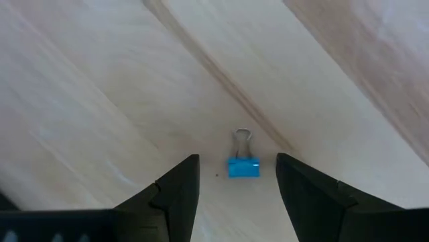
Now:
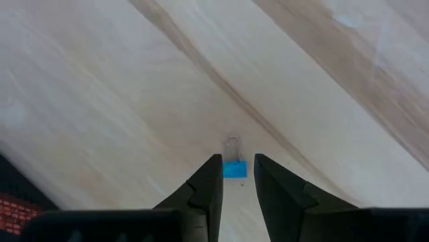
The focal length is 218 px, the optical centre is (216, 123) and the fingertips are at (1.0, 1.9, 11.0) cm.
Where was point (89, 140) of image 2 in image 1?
[41, 117]
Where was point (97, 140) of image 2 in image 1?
[50, 116]
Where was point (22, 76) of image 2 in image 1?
out of view
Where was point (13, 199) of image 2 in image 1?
out of view
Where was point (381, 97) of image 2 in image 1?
[383, 79]
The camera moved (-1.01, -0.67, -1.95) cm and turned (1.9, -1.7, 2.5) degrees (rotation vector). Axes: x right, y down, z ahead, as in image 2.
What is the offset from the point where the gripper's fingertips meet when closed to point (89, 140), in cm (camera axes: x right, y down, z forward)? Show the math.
Match in image 1: (41, 117)
Lens distortion: small
Corrected for the turn = (41, 117) rotated by (-1.9, 1.7, -2.5) degrees = (51, 132)
Disparity in x = 51 − 89 = -38 px
Pixels from centre = 51 − 216 = -165 px
Depth = (focal length × move right − pixels from centre × move ahead) / disparity = (218 × (-1.01) − (-165) × (-1.95)) / (-38) = (-220.18 − 321.75) / (-38) = -541.93 / (-38) = 14.3 cm
Right of the camera = (x − centre x) × depth / focal length = (89 − 216) × 14.3 / 218 = -8.3 cm
Down from the camera = (y − centre y) × depth / focal length = (140 − 123) × 14.3 / 218 = 1.1 cm
From the fingertips = (right, down, depth) − fingertips = (-8.3, 1.1, 14.3) − (1.0, 1.9, 11.0) = (-9.3, -0.8, 3.3) cm
If I closed now, would that point be between the fingertips? no
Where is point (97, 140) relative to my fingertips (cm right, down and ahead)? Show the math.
Match in image 1: (50, 116)
Lens distortion: small
Corrected for the turn = (50, 116) rotated by (-1.9, 1.7, -2.5) degrees = (60, 130)
Disparity in x = 60 − 97 = -37 px
Pixels from centre = 60 − 216 = -156 px
Depth = (focal length × move right − pixels from centre × move ahead) / disparity = (218 × (-1.01) − (-156) × (-1.95)) / (-37) = (-220.18 − 304.2) / (-37) = -524.38 / (-37) = 14.2 cm
Right of the camera = (x − centre x) × depth / focal length = (97 − 216) × 14.2 / 218 = -7.8 cm
Down from the camera = (y − centre y) × depth / focal length = (140 − 123) × 14.2 / 218 = 1.1 cm
From the fingertips = (right, down, depth) − fingertips = (-7.8, 1.1, 14.2) − (1.0, 1.9, 11.0) = (-8.8, -0.8, 3.2) cm
If I closed now, would that point be between the fingertips? no
